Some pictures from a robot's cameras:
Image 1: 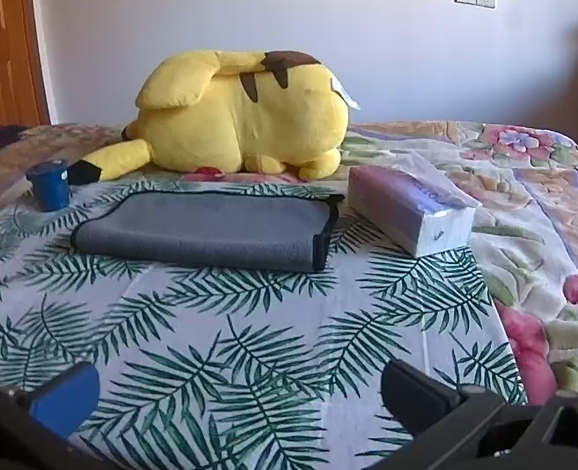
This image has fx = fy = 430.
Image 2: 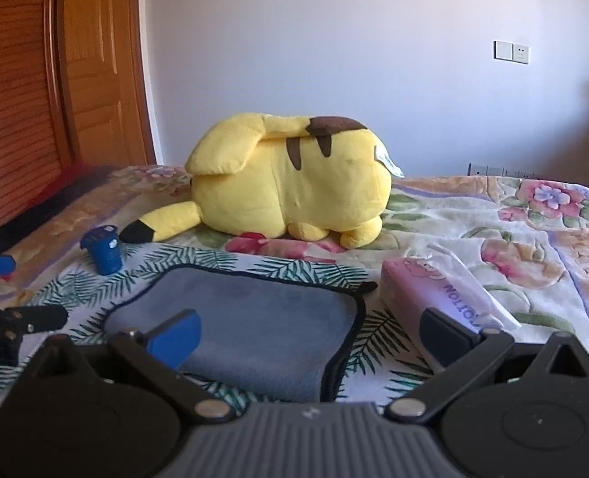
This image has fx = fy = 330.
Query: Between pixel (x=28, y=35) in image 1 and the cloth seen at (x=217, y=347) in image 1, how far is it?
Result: Looks like 191.4 cm.
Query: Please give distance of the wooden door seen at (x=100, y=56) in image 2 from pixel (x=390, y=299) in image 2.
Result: About 172.6 cm apart.
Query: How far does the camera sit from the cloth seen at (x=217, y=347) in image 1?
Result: The cloth seen at (x=217, y=347) in image 1 sits about 32.9 cm away.
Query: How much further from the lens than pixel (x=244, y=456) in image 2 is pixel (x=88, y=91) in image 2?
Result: 121.2 cm farther.
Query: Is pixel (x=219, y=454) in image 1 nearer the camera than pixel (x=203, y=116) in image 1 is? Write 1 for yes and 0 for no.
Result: 1
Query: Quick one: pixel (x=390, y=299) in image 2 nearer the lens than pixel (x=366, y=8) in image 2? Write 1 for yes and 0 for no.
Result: 1
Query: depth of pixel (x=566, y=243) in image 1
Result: It's 52.8 cm away.
